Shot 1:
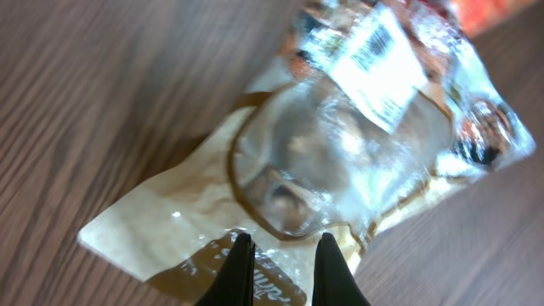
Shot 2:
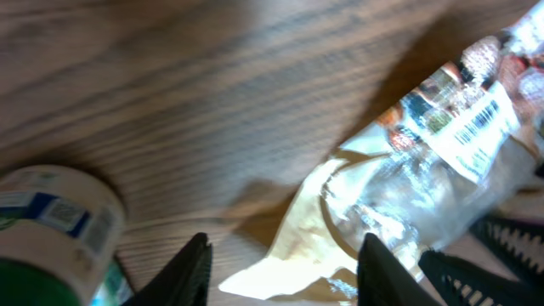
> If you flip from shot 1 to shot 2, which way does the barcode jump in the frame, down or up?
down
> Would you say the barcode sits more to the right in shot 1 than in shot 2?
yes
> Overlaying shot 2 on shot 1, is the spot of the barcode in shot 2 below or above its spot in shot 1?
below
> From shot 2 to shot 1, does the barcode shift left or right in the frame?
right
